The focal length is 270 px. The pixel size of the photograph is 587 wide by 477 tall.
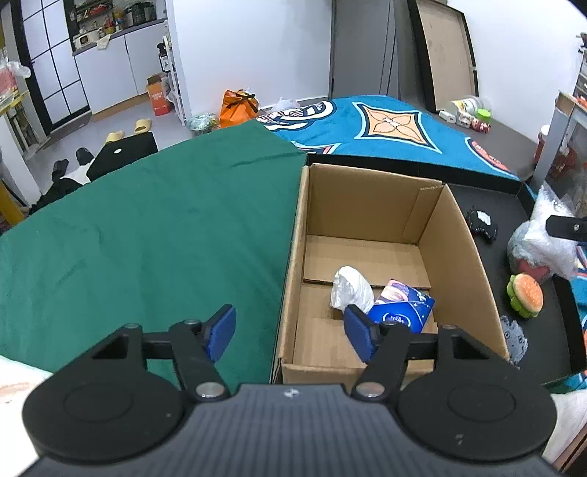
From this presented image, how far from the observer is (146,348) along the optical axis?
83 mm

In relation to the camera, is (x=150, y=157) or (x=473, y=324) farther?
(x=150, y=157)

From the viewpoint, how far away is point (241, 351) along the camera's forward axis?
0.26m

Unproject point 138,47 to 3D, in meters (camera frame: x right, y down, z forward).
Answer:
(-1.315, -1.712, 1.624)

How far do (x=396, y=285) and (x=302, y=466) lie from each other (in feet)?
0.79

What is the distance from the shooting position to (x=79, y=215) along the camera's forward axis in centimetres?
40.2

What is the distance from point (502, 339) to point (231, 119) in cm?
140.2

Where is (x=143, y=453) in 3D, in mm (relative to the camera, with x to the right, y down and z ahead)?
(-28, 40, 35)

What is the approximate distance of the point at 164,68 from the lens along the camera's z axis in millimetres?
1313

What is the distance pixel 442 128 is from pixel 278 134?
39.5cm

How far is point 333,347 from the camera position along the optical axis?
23.1 cm

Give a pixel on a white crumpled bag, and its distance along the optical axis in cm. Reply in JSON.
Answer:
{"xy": [350, 288], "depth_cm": 23.3}

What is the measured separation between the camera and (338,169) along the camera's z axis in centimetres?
26.3

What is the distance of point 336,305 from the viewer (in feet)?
0.77

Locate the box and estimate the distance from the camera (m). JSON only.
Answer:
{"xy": [371, 205], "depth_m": 0.288}

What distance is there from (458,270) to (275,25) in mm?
1564

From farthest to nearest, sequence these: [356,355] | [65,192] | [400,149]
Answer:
[65,192] → [400,149] → [356,355]

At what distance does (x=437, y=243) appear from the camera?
0.27 m

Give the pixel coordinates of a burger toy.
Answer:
(525, 295)

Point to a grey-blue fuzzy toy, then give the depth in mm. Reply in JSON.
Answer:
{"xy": [516, 339], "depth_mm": 211}

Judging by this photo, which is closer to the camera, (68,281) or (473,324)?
(473,324)

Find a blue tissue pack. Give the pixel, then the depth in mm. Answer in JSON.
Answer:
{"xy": [404, 312], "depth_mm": 225}
